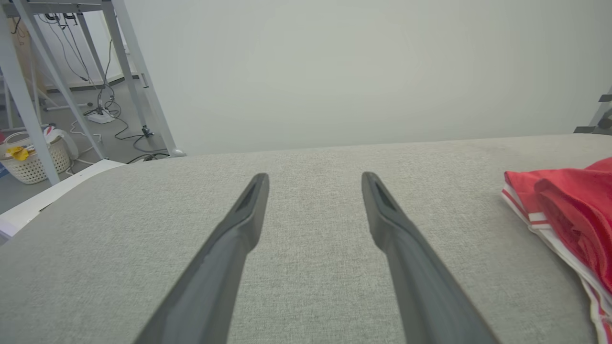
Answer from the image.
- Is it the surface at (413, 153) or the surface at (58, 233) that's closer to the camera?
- The surface at (58, 233)
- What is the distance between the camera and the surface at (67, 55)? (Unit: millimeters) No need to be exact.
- Around 1945 millimeters
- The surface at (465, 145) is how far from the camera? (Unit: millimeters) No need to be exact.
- Around 368 millimeters
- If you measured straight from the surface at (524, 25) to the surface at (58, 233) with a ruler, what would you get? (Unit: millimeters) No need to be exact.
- Around 870 millimeters
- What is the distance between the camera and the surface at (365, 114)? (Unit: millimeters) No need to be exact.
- Around 552 millimeters
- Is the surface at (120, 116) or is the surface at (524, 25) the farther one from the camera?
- The surface at (120, 116)
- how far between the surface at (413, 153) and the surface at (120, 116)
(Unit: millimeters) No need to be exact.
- Around 1951 millimeters
